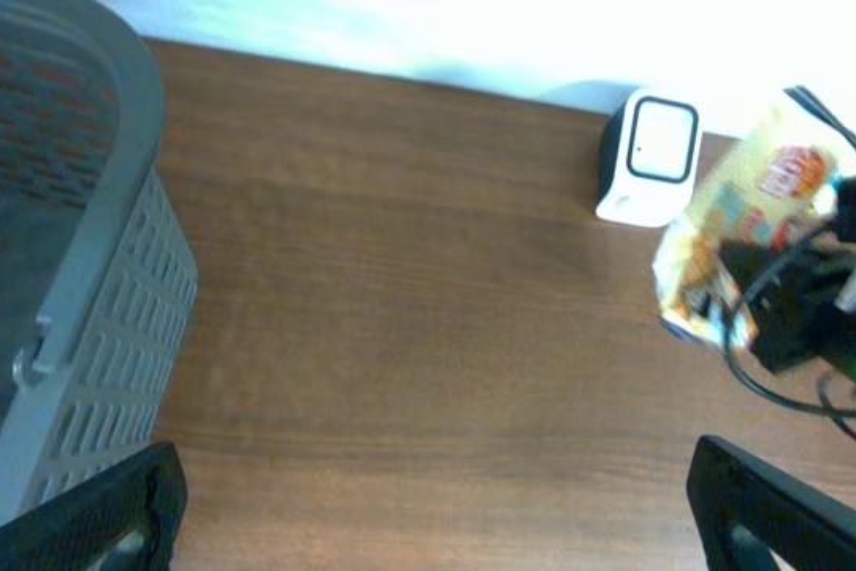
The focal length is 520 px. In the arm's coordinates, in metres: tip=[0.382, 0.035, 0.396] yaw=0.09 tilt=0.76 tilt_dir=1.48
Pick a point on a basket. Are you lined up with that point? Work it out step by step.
Basket: pixel (46, 92)
Spot straight below the gripper: (365, 446)
Gap right in the picture ≈ -0.209 m
Gap up in the picture ≈ 0.205 m
Picture right, in the arm's axes = (cos(yaw), sin(yaw)) = (cos(0.09), sin(0.09)) = (0.996, 0.090)
Picture up, in the arm's axes = (-sin(yaw), cos(yaw)) = (-0.090, 0.996)
Move = gap right * picture right + gap up * picture up = -0.209 * (0.996, 0.090) + 0.205 * (-0.090, 0.996) = (-0.227, 0.185) m
Goal = tip + move = (0.382, 0.035) + (-0.227, 0.185) = (0.155, 0.220) m
Length of the move = sqrt((-0.227)^2 + 0.185^2) = 0.293 m
Lined up (within 0.02 m)? 0.293 >= 0.02, so no
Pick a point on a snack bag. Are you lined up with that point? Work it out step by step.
Snack bag: pixel (764, 192)
Spot straight below the gripper: (365, 446)
Gap right in the picture ≈ 0.280 m
Gap up in the picture ≈ 0.185 m
Picture right, in the arm's axes = (cos(yaw), sin(yaw)) = (cos(0.09), sin(0.09)) = (0.996, 0.090)
Picture up, in the arm's axes = (-sin(yaw), cos(yaw)) = (-0.090, 0.996)
Move = gap right * picture right + gap up * picture up = 0.280 * (0.996, 0.090) + 0.185 * (-0.090, 0.996) = (0.262, 0.209) m
Goal = tip + move = (0.382, 0.035) + (0.262, 0.209) = (0.644, 0.244) m
Length of the move = sqrt(0.262^2 + 0.209^2) = 0.335 m
Lined up (within 0.02 m)? 0.335 >= 0.02, so no
